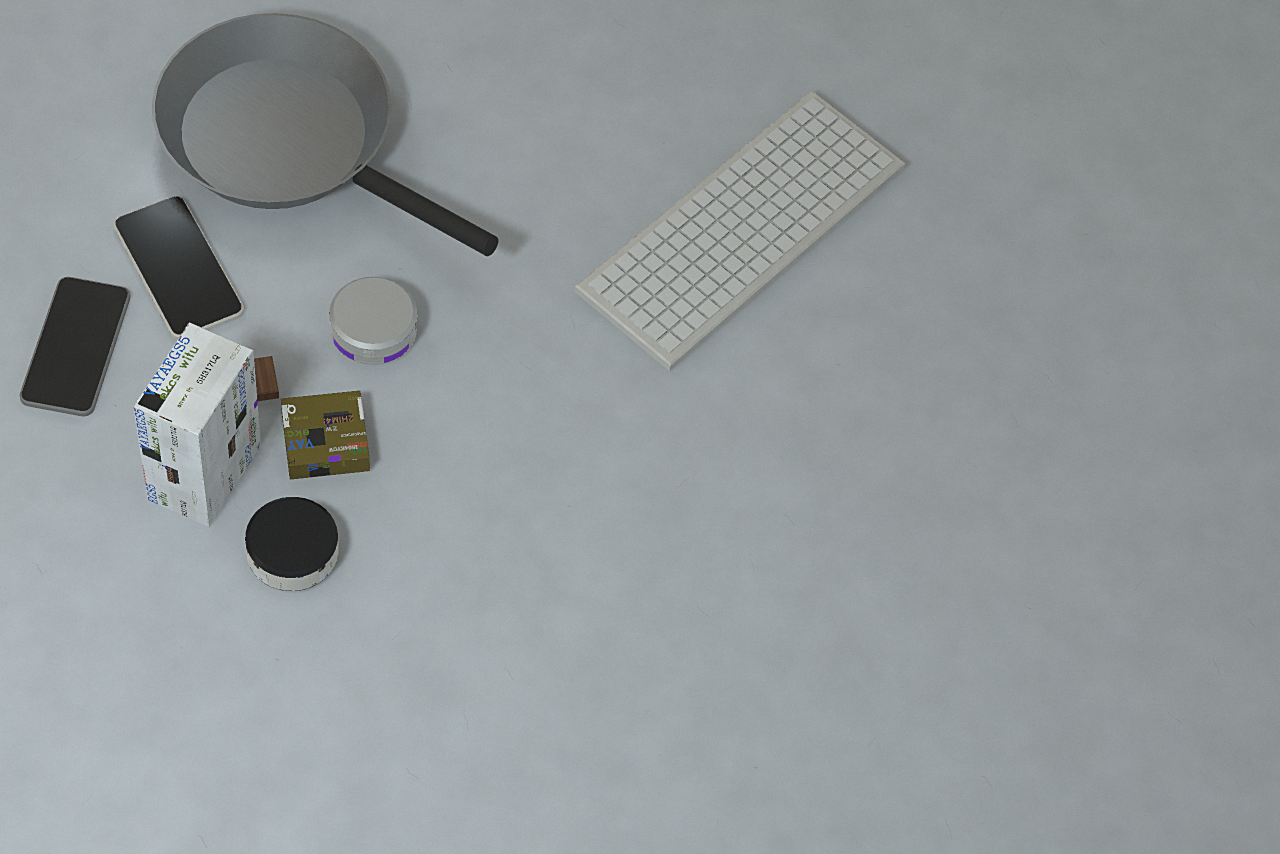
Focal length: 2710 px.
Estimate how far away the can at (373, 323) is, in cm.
274.1
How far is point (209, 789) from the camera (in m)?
2.395
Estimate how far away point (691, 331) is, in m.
2.665
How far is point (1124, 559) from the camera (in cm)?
259.0
